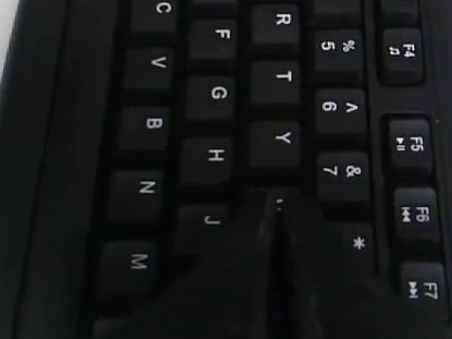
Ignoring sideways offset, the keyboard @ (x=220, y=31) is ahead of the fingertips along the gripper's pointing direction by 6.3cm.
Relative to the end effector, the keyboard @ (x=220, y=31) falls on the left.
